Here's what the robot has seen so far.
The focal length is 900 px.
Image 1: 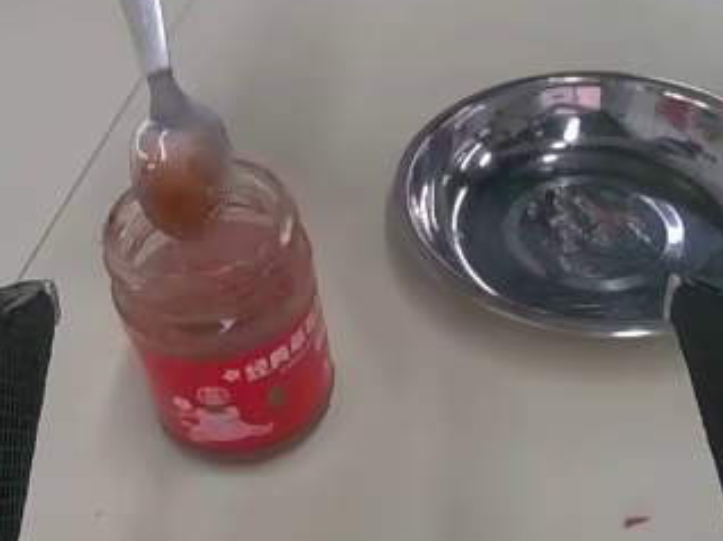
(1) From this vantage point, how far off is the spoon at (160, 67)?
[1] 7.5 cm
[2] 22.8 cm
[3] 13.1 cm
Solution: [2]
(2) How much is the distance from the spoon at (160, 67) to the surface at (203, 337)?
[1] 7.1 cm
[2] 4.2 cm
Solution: [1]
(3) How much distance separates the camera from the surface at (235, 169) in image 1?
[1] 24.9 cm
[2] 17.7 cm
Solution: [1]
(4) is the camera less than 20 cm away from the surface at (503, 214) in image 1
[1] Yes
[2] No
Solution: [2]
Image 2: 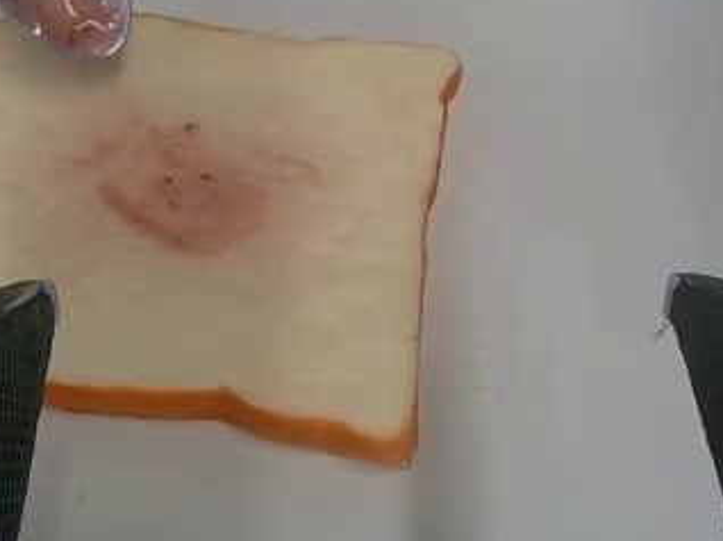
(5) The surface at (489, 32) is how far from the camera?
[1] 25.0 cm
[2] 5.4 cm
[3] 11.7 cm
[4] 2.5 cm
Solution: [1]
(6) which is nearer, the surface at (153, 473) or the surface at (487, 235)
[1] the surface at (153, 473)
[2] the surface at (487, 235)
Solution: [1]
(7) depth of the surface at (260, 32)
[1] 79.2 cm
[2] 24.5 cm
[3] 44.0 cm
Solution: [2]
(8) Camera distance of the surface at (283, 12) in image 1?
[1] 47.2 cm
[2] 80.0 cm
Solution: [1]
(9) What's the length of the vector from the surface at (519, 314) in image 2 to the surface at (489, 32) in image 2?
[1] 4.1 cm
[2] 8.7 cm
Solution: [2]
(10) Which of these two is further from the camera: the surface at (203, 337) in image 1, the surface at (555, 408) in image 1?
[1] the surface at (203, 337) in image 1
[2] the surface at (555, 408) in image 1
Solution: [2]
